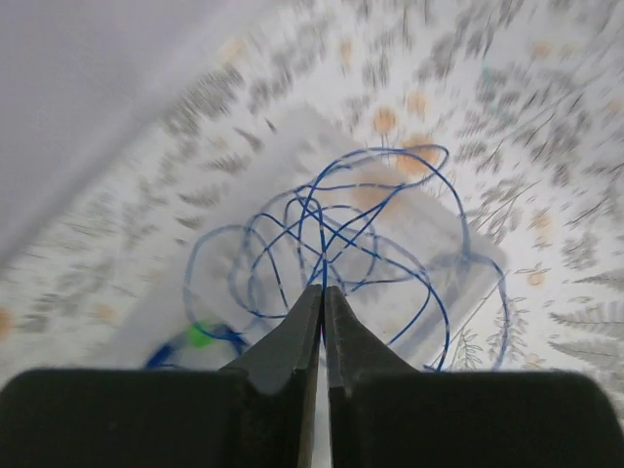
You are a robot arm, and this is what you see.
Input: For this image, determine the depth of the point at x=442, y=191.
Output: 12 inches
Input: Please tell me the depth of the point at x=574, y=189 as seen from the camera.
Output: 12 inches
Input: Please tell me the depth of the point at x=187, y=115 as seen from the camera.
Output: 14 inches
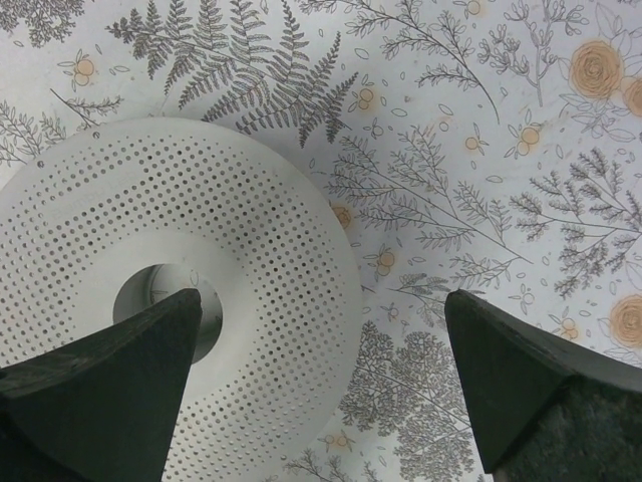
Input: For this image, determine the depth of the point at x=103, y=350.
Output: 4 inches
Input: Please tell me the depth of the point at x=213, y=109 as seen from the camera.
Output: 11 inches
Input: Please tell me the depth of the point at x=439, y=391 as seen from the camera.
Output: 12 inches
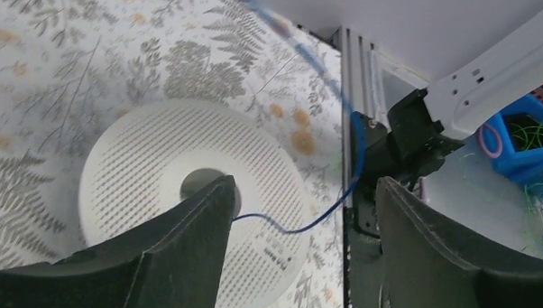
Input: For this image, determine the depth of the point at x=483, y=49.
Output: 29 inches
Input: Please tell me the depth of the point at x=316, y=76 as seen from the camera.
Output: 24 inches
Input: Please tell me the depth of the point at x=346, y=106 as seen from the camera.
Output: 24 inches
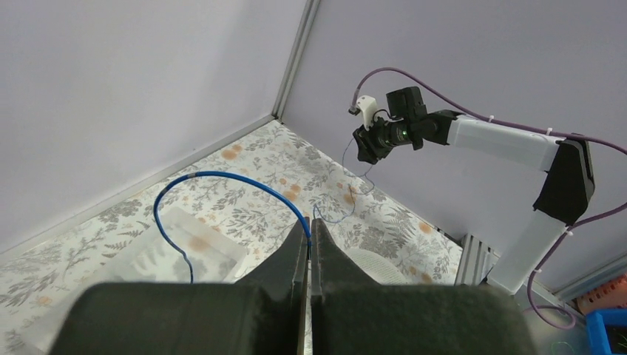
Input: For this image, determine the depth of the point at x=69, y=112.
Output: 19 inches
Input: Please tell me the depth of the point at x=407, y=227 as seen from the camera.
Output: 36 inches
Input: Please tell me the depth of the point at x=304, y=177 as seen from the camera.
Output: 36 inches
